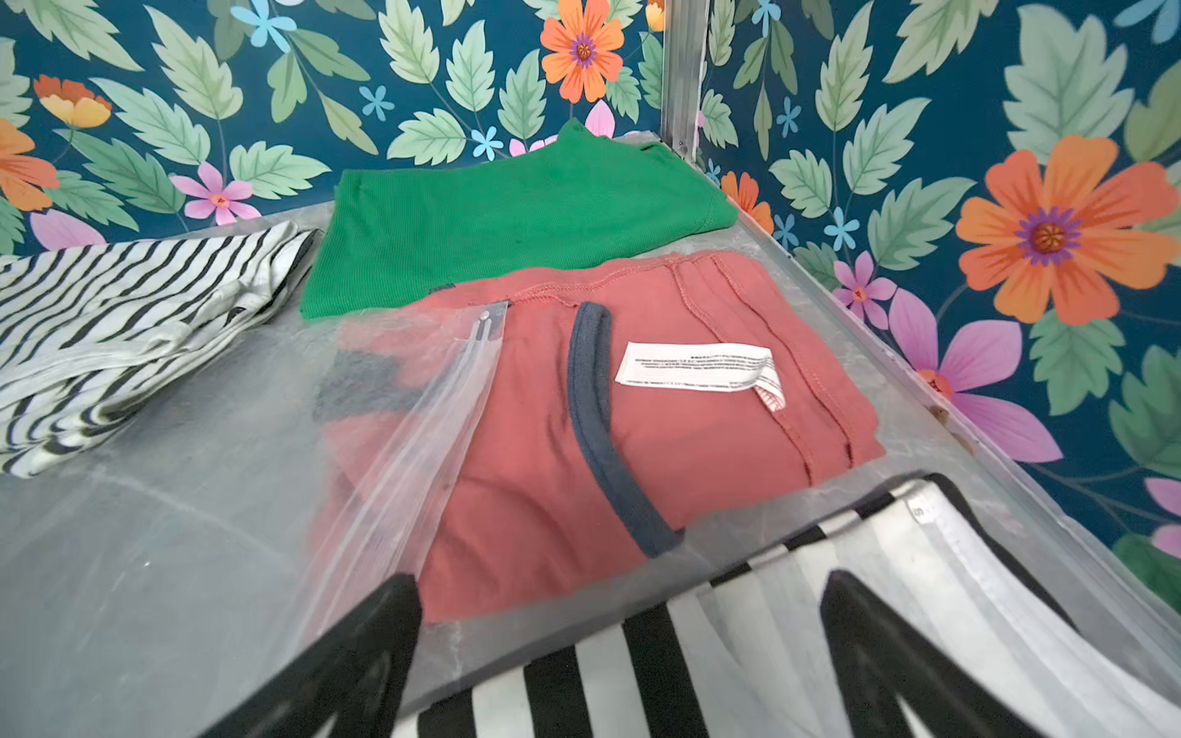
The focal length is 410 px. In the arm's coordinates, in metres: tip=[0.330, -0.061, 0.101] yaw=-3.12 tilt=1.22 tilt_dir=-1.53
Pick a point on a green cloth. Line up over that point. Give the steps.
Green cloth: at (588, 201)
Going straight down, the gripper lands at: (622, 667)
Error right in the picture: about -0.020 m
Error up in the picture: about 0.285 m
Picture right, in the arm's axes = (cos(yaw), sin(yaw)) = (cos(-3.12), sin(-3.12)) = (-1.000, -0.022)
Picture up, in the arm's axes = (-sin(yaw), cos(yaw)) = (0.022, -1.000)
Move = error right * picture right + error up * picture up = -0.020 * (-1.000, -0.022) + 0.285 * (0.022, -1.000) = (0.026, -0.285) m
Goal = tip + move = (0.330, -0.061) + (0.026, -0.285) = (0.356, -0.346) m
Distance to move = sqrt(0.026^2 + (-0.285)^2) = 0.286 m
Already lined up (within 0.02 m)? 0.286 >= 0.02, so no
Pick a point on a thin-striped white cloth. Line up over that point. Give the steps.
Thin-striped white cloth: at (117, 316)
Going straight down, the gripper lands at: (622, 667)
Error right in the picture: about -0.370 m
Error up in the picture: about 0.202 m
Picture right, in the arm's axes = (cos(yaw), sin(yaw)) = (cos(-3.12), sin(-3.12)) = (-1.000, -0.022)
Picture up, in the arm's axes = (-sin(yaw), cos(yaw)) = (0.022, -1.000)
Move = error right * picture right + error up * picture up = -0.370 * (-1.000, -0.022) + 0.202 * (0.022, -1.000) = (0.374, -0.194) m
Goal = tip + move = (0.330, -0.061) + (0.374, -0.194) = (0.704, -0.255) m
Distance to move = sqrt(0.374^2 + (-0.194)^2) = 0.421 m
Already lined up (within 0.02 m)? 0.421 >= 0.02, so no
